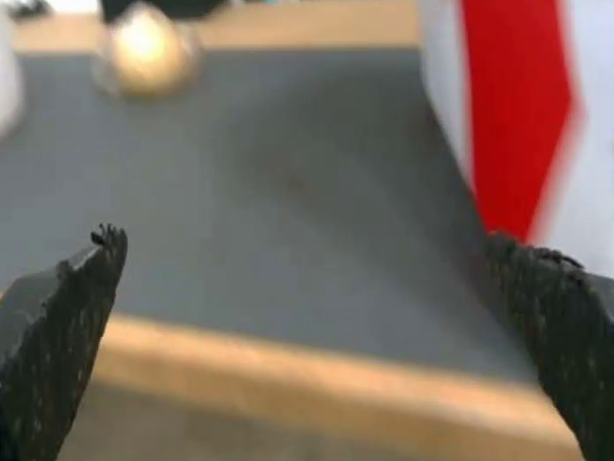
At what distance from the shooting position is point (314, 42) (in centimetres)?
58.0

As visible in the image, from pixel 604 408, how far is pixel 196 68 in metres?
0.47

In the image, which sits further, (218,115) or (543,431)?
(218,115)

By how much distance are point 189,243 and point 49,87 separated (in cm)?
35.6

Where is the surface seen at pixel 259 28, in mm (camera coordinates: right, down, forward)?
(-72, -224, 639)

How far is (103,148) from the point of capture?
387mm

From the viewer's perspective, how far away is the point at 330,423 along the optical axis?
20.5 centimetres

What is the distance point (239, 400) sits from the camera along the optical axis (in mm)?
216

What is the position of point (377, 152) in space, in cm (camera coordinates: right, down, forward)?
(5.5, -4.6, 34.9)

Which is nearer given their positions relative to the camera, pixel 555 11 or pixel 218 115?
pixel 555 11

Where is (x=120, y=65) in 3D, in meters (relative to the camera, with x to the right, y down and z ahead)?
(-0.196, -0.130, 0.438)

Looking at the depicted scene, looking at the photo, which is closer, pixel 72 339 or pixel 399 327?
pixel 72 339

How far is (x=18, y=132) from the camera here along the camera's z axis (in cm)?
41.8

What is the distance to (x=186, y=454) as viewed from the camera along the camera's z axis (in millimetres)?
1051

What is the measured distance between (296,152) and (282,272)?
0.405 feet

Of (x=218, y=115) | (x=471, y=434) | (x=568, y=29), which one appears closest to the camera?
(x=568, y=29)

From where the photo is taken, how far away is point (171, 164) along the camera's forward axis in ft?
1.18

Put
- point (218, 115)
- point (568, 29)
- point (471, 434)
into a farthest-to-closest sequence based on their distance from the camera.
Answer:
1. point (218, 115)
2. point (471, 434)
3. point (568, 29)

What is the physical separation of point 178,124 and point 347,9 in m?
0.39

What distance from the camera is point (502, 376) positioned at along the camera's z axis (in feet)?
0.63

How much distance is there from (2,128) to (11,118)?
0.01 m

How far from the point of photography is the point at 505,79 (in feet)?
0.58

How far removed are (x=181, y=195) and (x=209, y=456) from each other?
0.86 m
